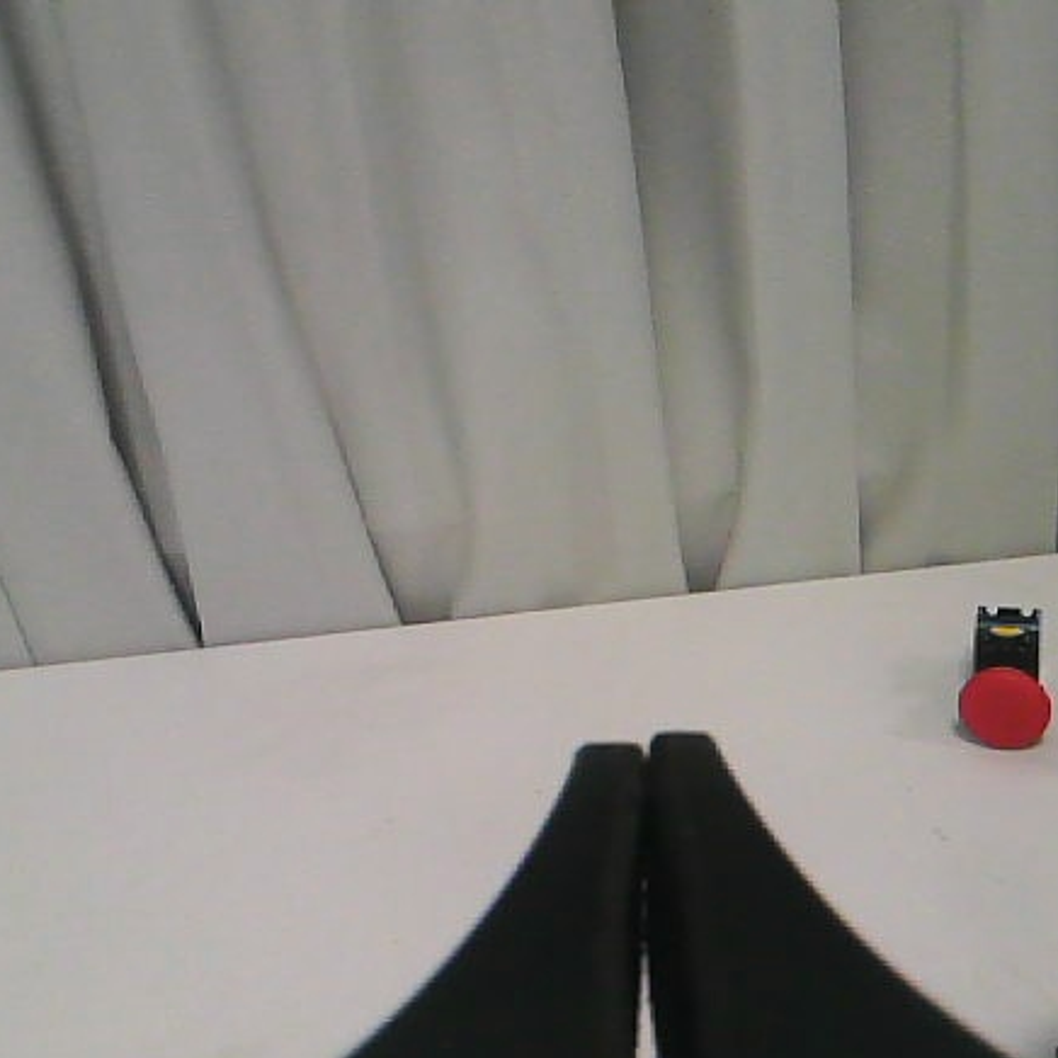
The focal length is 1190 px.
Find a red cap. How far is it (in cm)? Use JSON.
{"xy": [1005, 709], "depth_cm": 51.1}
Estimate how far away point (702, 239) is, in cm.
60.9
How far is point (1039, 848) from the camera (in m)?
0.457
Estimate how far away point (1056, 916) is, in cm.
42.2
